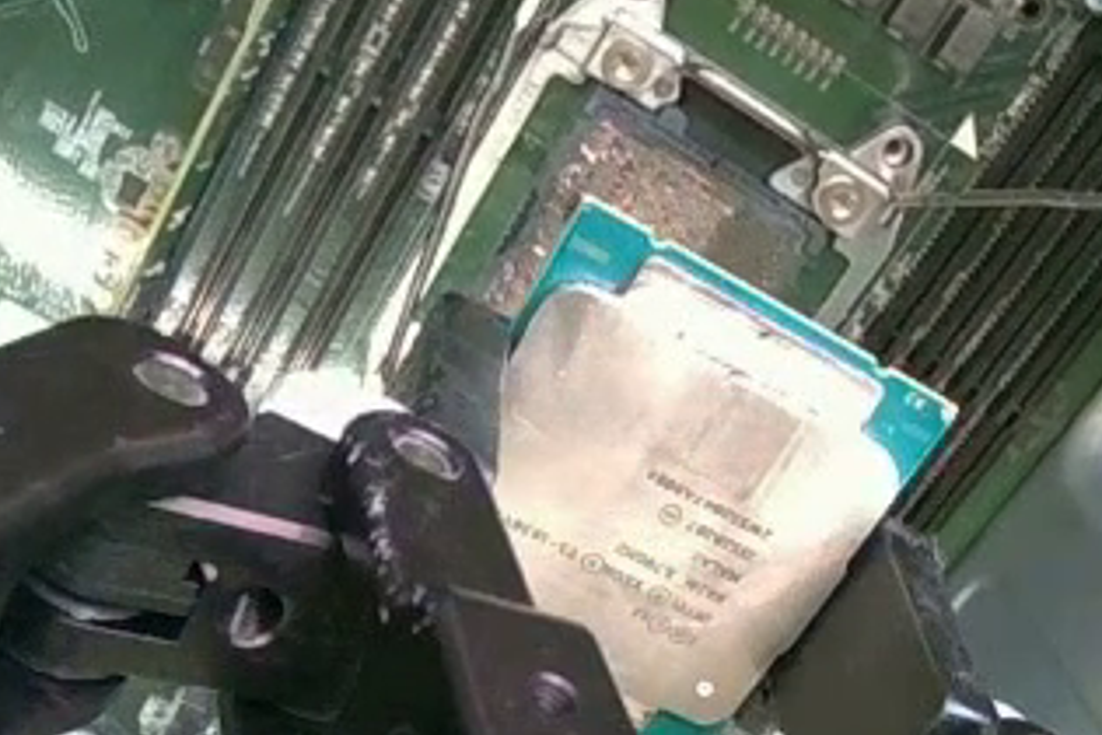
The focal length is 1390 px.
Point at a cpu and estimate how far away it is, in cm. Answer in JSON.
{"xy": [704, 509], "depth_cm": 14.7}
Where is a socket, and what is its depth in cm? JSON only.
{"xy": [669, 155], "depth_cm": 25.1}
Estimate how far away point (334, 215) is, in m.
0.255
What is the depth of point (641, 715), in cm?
16.1
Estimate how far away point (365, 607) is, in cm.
10.2
